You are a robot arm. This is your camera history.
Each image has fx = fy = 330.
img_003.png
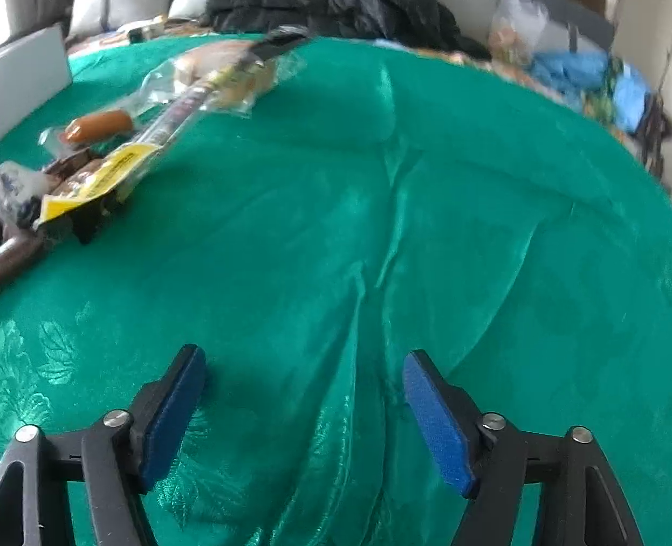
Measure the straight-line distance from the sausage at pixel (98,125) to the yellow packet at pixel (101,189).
roughly 112 mm
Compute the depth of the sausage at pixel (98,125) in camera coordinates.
roughly 177 mm
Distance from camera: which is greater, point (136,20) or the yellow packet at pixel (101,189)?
point (136,20)
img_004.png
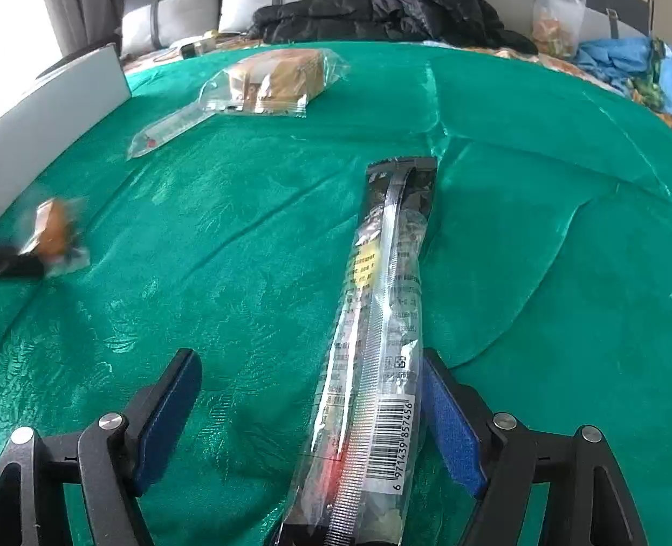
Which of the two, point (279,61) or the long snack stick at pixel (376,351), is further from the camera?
point (279,61)
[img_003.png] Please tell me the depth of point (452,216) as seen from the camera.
roughly 183 mm
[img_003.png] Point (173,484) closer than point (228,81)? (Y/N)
Y
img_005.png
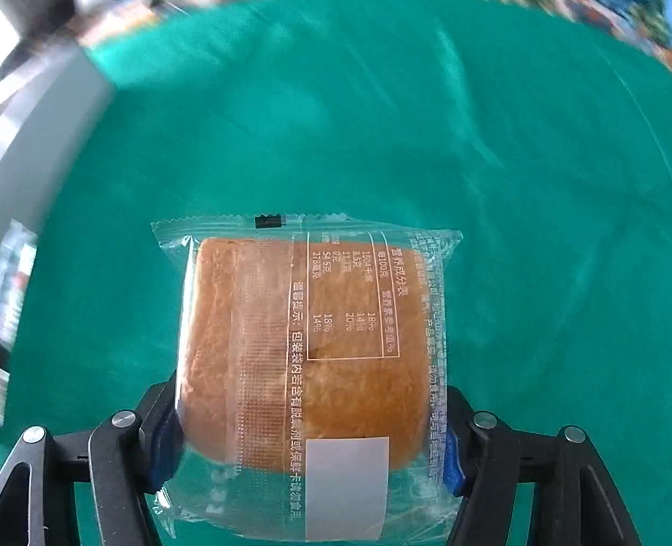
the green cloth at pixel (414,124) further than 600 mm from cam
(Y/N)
N
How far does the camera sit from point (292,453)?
roughly 77 mm
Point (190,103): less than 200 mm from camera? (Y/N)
N
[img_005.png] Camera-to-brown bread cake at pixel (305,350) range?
roughly 87 mm
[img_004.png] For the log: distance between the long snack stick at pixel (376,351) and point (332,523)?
roughly 59 mm
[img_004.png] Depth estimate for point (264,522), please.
roughly 87 mm
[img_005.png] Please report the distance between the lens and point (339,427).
roughly 80 mm
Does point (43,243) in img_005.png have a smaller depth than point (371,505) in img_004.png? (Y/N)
N
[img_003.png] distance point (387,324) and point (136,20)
roughly 1495 mm
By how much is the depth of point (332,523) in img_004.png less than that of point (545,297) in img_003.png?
82 mm
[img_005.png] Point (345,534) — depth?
roughly 70 mm
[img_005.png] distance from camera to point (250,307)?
roughly 90 mm
